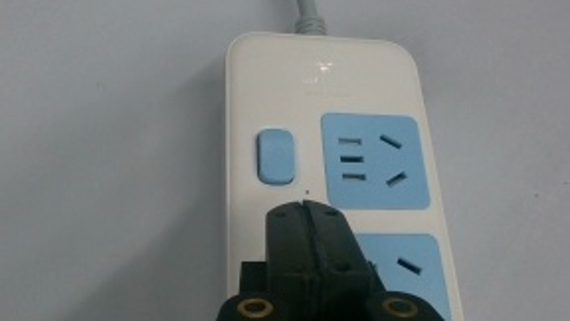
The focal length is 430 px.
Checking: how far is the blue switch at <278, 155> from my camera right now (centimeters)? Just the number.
13.6
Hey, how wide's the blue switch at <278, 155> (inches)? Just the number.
0.4
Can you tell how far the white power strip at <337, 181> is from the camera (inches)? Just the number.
5.4
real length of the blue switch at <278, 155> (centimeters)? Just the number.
1.9
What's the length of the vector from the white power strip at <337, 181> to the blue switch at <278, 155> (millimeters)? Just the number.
21
